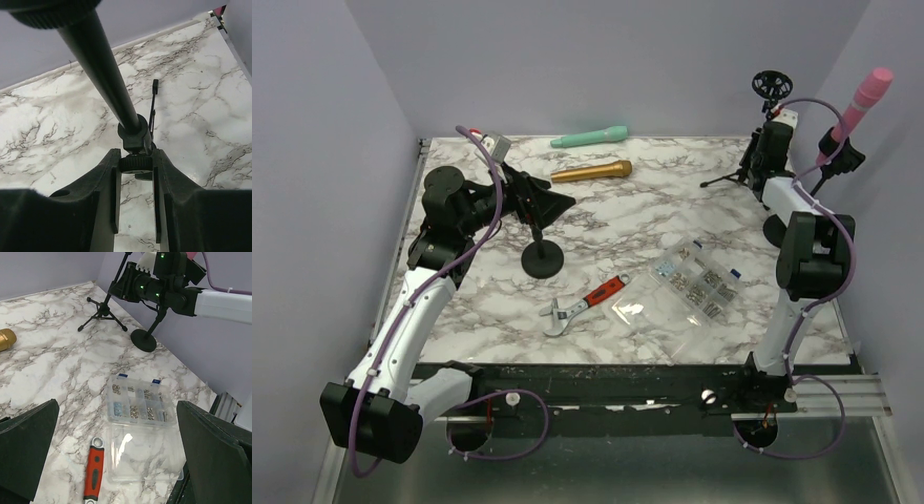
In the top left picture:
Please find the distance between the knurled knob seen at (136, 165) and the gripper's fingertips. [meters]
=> Approximately 0.022 m.
